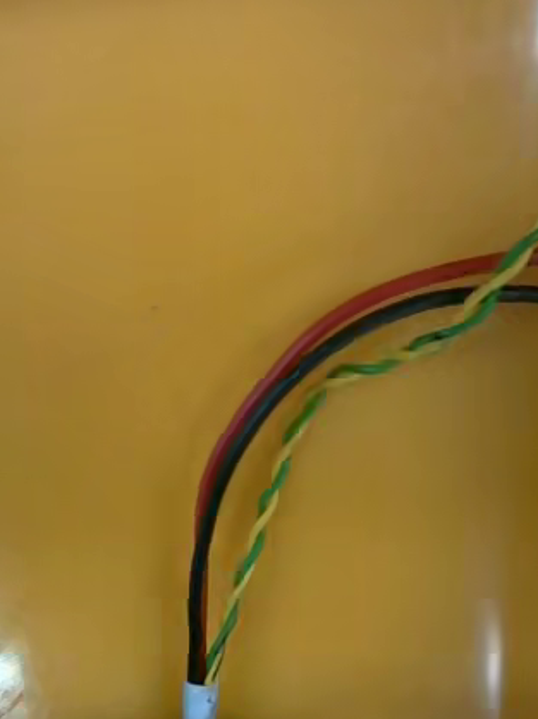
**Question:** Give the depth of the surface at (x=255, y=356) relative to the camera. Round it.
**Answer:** About 9cm from the camera.

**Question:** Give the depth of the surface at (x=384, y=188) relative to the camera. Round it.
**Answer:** About 8cm from the camera.

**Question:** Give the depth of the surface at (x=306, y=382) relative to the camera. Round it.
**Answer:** About 9cm from the camera.

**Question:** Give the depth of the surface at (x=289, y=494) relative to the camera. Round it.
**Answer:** About 9cm from the camera.

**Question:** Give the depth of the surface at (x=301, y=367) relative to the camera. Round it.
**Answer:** About 9cm from the camera.

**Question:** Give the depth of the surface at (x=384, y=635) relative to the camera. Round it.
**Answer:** About 10cm from the camera.

